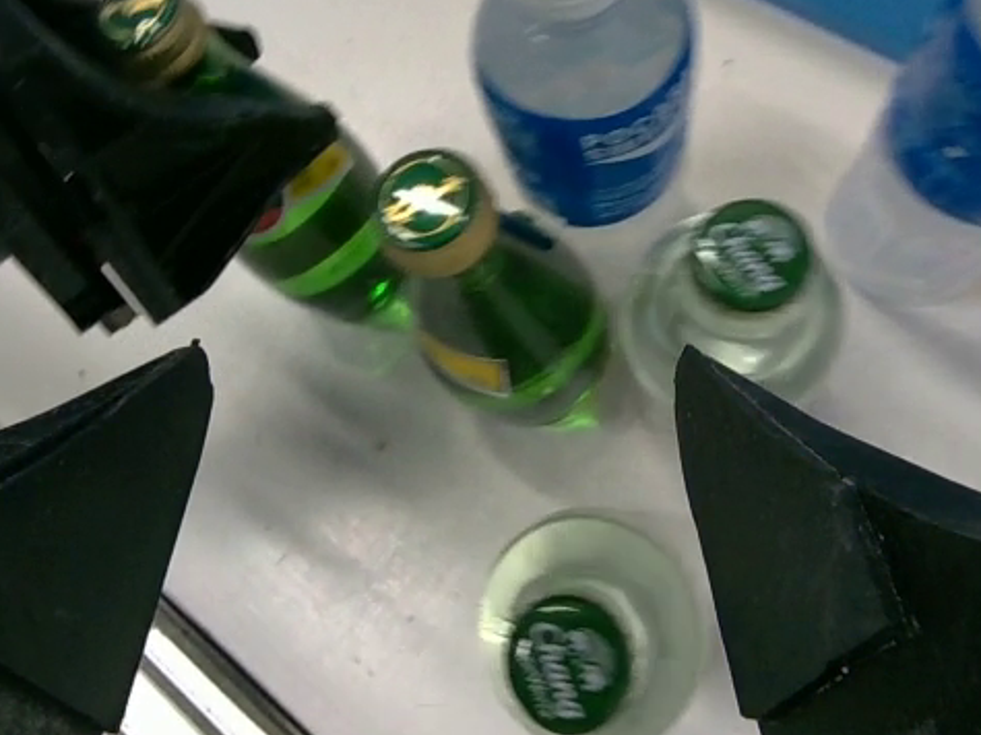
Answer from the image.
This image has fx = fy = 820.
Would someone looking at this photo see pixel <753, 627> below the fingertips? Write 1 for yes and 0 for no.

1

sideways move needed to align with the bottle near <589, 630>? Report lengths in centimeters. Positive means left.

-3.1

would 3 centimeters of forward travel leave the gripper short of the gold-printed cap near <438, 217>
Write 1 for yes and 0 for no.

1

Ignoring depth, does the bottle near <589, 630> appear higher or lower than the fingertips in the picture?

lower

